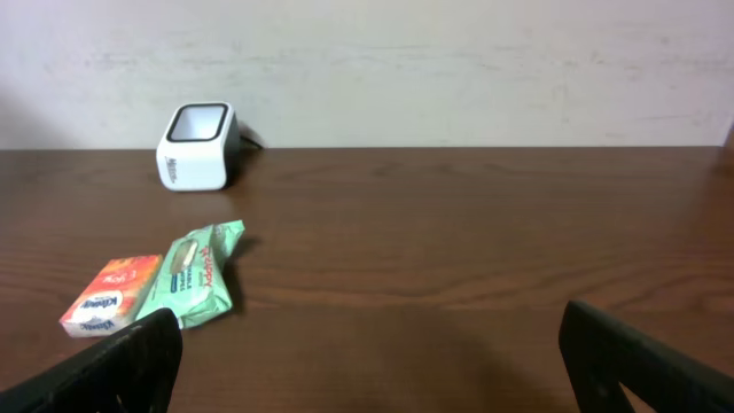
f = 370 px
### If one sentence says the orange pack is not left of centre and another says the orange pack is not right of centre, which sentence is wrong, the first or the second?
the first

### Holding the gripper still, which way must the orange pack be shifted, right or left as the camera sees it, to end up at the gripper?
right

